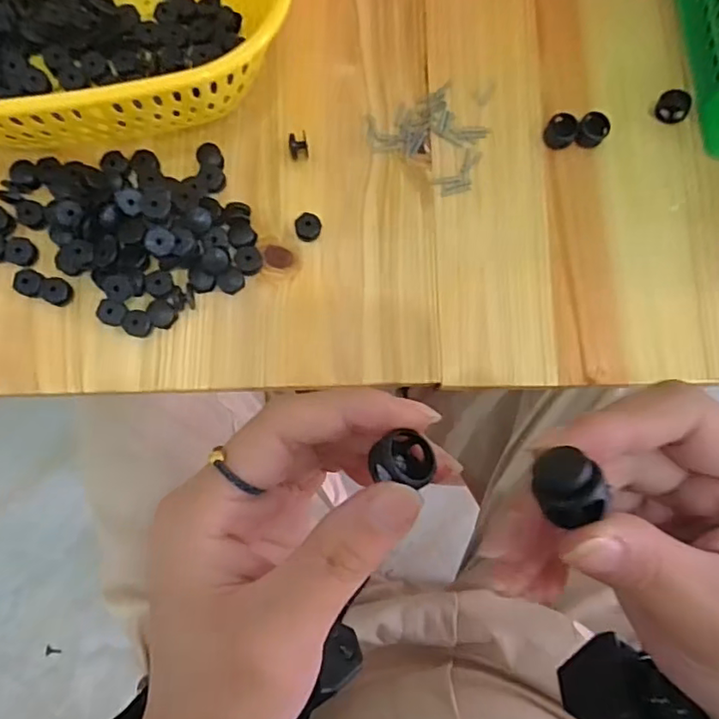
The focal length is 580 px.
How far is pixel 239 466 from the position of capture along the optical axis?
0.514 feet

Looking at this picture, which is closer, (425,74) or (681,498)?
(681,498)

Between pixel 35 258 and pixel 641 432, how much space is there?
288 mm

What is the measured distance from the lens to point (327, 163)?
1.035ft

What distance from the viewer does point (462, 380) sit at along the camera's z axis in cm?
30.0

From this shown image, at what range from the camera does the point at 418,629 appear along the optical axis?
0.36 m

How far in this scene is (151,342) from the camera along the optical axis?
0.29m

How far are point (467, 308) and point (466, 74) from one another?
0.14m

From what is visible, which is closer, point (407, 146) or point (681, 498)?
point (681, 498)

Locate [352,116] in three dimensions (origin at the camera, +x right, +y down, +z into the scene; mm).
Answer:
(-4, -134, 321)

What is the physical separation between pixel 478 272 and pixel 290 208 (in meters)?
0.11

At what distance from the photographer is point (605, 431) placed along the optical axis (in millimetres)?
144

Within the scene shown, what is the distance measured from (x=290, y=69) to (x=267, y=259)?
0.363ft

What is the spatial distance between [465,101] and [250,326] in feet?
0.57

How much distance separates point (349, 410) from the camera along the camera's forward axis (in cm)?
15.7

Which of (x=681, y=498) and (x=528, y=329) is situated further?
(x=528, y=329)

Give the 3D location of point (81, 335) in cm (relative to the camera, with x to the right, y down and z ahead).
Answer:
(-14.0, -1.2, 29.4)

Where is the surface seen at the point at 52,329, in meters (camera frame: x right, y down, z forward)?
(-0.155, -0.015, 0.293)

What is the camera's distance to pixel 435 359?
0.30 m

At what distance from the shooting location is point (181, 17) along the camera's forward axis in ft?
1.01

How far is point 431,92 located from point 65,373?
24.6 centimetres
